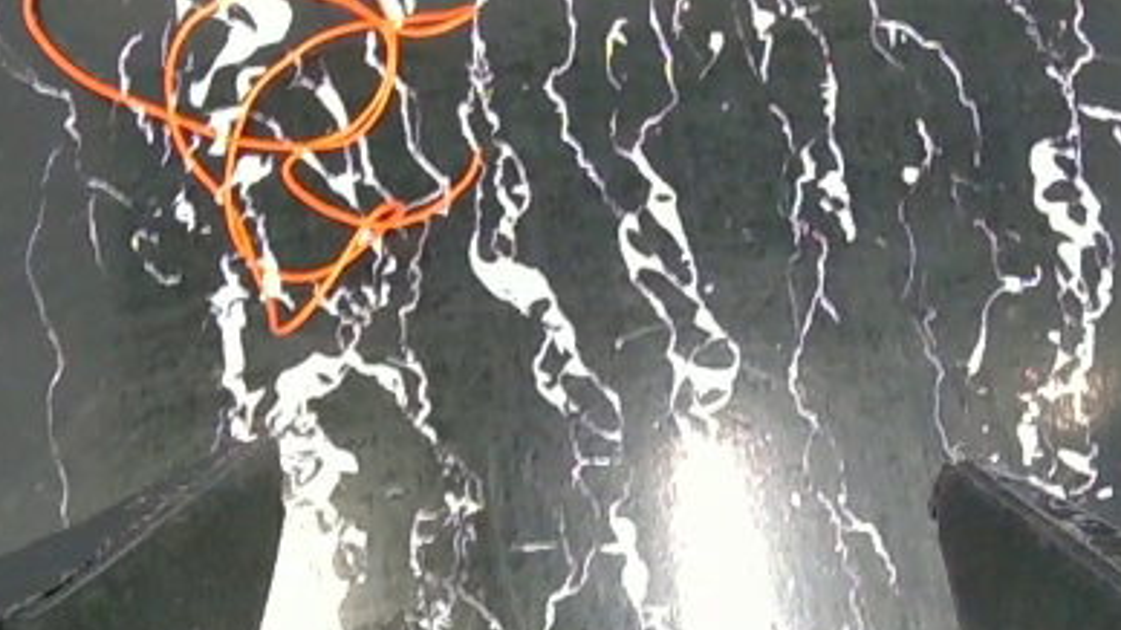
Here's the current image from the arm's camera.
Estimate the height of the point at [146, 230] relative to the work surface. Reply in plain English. The point at [146, 230] is 0.0 centimetres above the work surface.
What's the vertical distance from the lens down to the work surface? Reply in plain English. The camera is 40.5 centimetres above the work surface.
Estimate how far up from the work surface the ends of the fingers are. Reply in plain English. The tool tip's height over the work surface is 25.5 centimetres.
